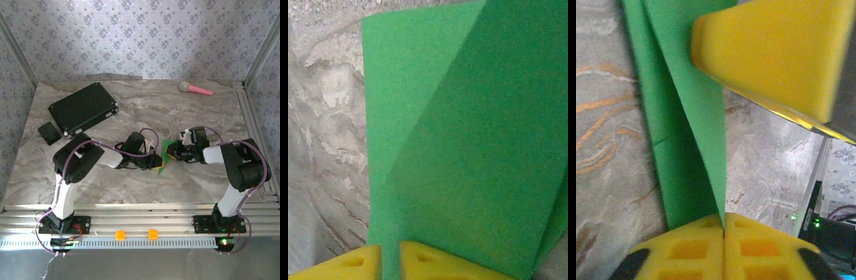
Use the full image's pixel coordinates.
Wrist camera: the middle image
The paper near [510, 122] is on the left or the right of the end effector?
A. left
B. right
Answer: B. right
